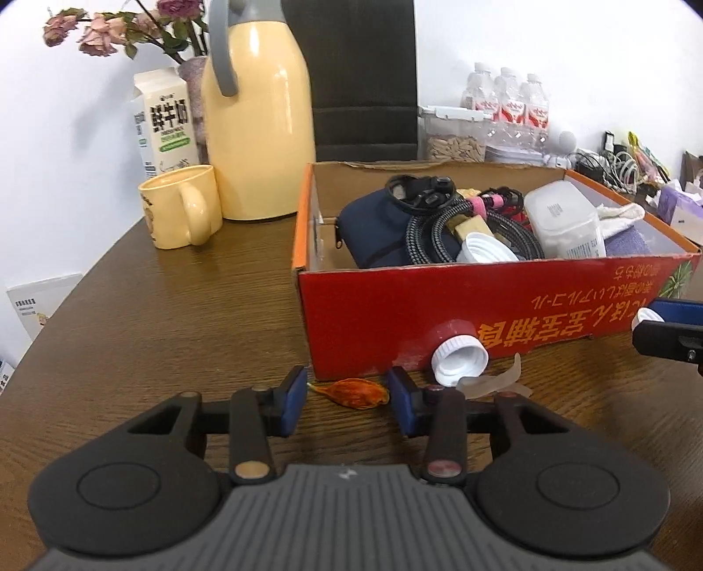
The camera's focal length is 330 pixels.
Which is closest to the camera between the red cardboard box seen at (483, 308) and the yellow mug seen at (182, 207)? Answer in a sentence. Between the red cardboard box seen at (483, 308) and the yellow mug seen at (182, 207), the one closer to the camera is the red cardboard box.
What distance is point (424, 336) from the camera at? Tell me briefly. The picture puts point (424, 336) at a depth of 0.158 m.
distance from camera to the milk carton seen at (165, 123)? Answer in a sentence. The milk carton seen at (165, 123) is at a depth of 0.366 m.
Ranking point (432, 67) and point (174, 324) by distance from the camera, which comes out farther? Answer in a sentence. Of point (432, 67) and point (174, 324), the more remote from the camera is point (432, 67).
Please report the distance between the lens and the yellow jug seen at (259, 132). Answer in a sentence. Seen from the camera, the yellow jug seen at (259, 132) lies at a depth of 0.328 m.
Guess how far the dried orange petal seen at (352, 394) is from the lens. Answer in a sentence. From where the picture was taken, the dried orange petal seen at (352, 394) is about 0.157 m away.
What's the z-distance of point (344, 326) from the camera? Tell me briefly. From the lens, point (344, 326) is about 0.149 m away.
